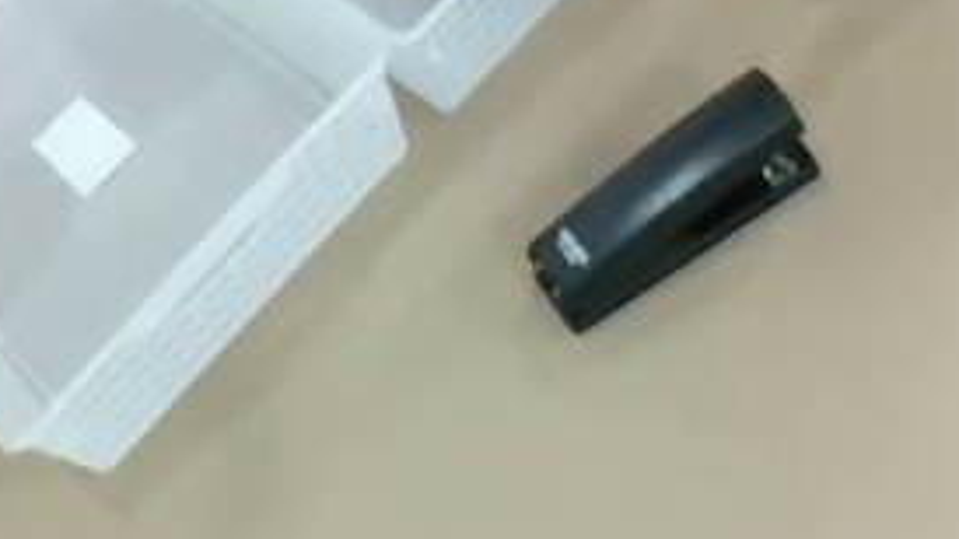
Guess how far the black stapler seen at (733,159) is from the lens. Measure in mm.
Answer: About 445 millimetres
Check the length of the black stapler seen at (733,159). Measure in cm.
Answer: About 11.6 centimetres
